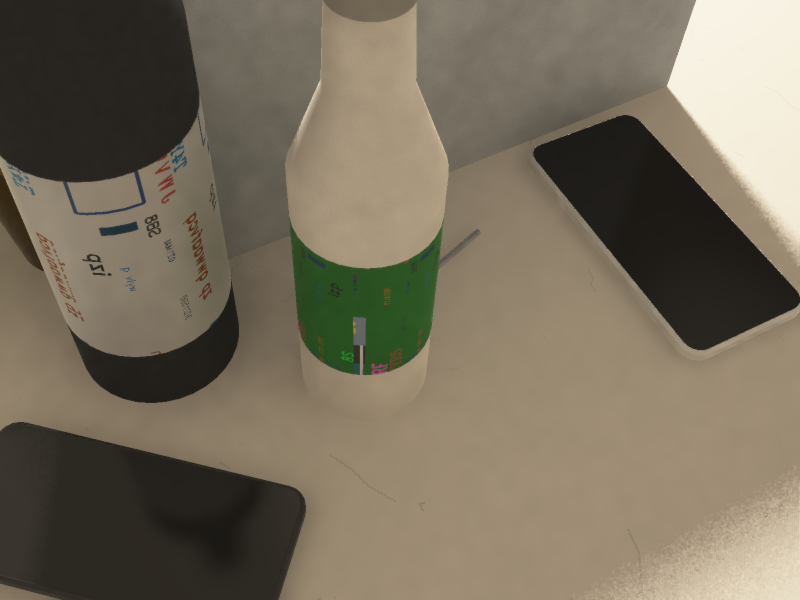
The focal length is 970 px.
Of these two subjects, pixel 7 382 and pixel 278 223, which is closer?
pixel 7 382

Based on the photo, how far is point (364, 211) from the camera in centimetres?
33.5

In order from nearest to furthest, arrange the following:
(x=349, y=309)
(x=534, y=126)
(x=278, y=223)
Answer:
1. (x=349, y=309)
2. (x=278, y=223)
3. (x=534, y=126)

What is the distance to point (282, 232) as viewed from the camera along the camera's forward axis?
50.9cm

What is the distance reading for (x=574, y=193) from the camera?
0.53m

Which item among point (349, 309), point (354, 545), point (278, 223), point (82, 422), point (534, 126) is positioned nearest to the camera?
point (349, 309)

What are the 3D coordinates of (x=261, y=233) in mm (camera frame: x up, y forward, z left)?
(34, 501, 71)

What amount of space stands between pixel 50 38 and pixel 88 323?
146 millimetres

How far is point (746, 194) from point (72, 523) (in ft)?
1.28

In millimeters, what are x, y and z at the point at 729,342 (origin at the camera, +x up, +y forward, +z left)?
(-21, 475, -161)

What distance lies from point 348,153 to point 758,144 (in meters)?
0.34

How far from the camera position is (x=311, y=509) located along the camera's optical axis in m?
0.42

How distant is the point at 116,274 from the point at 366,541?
0.504 ft

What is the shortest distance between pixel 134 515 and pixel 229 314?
98mm

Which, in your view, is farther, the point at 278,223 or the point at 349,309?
the point at 278,223

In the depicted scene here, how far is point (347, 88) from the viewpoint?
0.31 meters

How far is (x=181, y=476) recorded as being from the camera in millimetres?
422

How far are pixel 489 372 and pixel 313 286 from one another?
12.4 cm

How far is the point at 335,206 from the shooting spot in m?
0.34

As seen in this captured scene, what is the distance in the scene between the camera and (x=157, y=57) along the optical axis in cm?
31.1

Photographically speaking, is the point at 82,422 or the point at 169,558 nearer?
the point at 169,558

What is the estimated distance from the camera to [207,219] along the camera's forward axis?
0.39 meters

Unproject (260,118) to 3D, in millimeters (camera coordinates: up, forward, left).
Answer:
(82, 440, 63)
